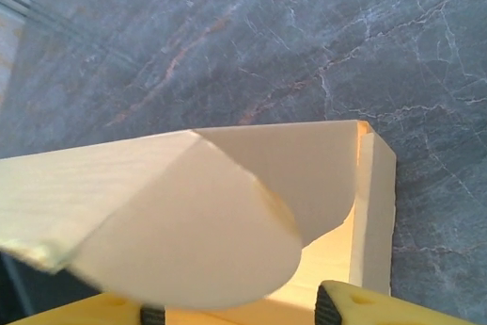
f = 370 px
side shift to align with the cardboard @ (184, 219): 1.0 cm left.
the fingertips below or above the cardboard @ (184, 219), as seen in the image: Below.
